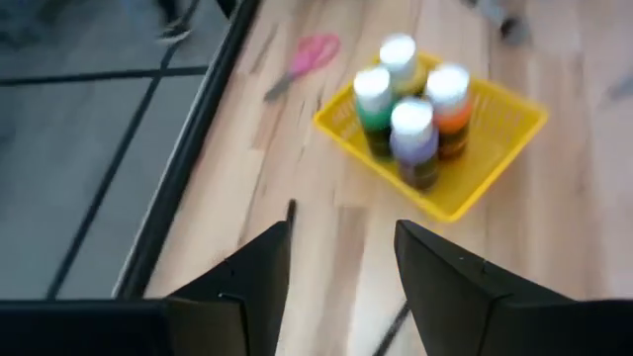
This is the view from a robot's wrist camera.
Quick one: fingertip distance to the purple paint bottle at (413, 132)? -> 12.3 centimeters.
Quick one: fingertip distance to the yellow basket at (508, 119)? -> 21.7 centimeters.
